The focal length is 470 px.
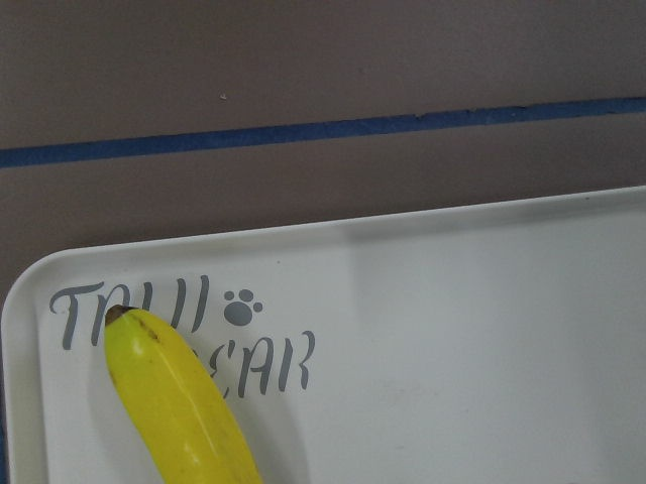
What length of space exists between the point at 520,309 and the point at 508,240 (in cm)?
3.9

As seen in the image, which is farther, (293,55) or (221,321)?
(293,55)

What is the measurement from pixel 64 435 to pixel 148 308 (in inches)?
2.85

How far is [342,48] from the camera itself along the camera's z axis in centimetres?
26.8

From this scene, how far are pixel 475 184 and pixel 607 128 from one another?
0.297 feet

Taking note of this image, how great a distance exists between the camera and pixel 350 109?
26.5cm

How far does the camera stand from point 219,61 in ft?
0.85

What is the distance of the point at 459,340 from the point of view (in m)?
0.26

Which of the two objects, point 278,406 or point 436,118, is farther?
point 436,118

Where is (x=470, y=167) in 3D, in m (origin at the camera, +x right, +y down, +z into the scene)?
(0.084, -0.044, 0.268)

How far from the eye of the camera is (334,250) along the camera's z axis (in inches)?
9.95

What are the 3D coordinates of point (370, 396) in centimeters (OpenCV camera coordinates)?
(2.5, 8.0, 24.6)

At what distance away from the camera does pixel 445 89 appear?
0.892 ft

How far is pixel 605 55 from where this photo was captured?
28.5 cm

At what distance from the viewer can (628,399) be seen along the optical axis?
26.0 centimetres

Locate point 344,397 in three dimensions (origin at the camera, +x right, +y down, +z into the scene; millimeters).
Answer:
(11, 80, 245)

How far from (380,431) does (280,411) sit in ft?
0.17

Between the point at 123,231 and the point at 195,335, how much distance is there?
0.216 feet

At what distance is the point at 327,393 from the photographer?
24.4 centimetres

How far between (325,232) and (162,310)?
0.09 metres

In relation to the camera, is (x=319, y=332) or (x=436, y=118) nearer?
(x=319, y=332)
